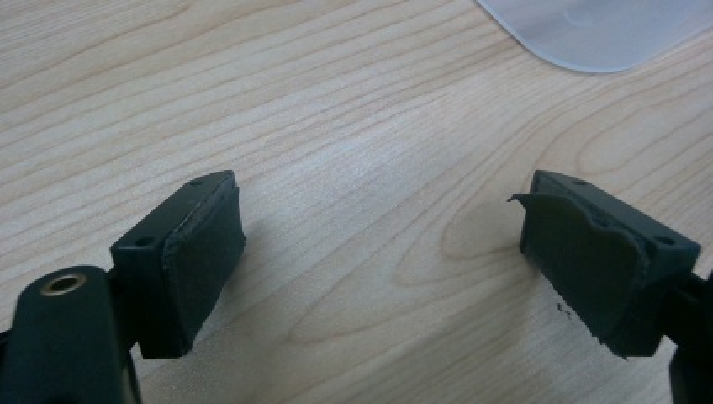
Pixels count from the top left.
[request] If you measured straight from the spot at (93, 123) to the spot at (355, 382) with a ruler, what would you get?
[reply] around 11.6 cm
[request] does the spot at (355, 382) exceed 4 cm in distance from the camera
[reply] yes
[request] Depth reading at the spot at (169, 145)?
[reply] around 11.6 cm
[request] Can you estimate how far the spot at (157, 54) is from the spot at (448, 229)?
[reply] around 12.0 cm
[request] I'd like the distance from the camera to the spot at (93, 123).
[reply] around 12.0 cm
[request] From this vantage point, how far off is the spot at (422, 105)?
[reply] around 12.3 cm
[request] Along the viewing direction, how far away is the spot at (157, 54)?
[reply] around 13.2 cm
